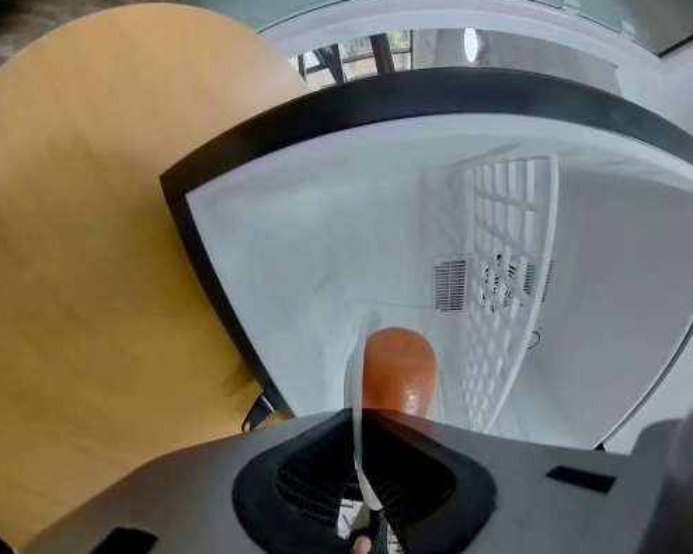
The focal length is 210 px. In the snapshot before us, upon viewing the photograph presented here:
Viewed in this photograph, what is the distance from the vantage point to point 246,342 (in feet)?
0.510

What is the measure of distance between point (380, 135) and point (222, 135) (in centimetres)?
7.9

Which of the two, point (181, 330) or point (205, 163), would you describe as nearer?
point (205, 163)

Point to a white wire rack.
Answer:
(507, 278)

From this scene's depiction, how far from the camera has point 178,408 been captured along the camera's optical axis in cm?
11.7

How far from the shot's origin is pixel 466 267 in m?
0.290

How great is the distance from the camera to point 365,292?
1.117ft

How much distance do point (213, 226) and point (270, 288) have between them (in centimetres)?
6.6

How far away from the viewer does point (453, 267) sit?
29.6cm

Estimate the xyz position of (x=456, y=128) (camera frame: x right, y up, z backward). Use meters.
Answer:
(0.045, 0.064, -0.075)

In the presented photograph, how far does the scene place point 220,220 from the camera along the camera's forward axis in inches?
4.75

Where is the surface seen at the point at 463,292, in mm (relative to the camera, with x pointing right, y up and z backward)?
(185, -21, -307)

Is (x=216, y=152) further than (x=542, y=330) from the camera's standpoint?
No

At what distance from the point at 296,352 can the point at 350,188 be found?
216mm

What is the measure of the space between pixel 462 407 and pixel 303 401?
10.27 inches

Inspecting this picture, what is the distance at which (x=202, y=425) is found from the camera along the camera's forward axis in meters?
0.131

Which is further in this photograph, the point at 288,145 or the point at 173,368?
the point at 173,368

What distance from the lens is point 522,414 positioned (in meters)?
0.227
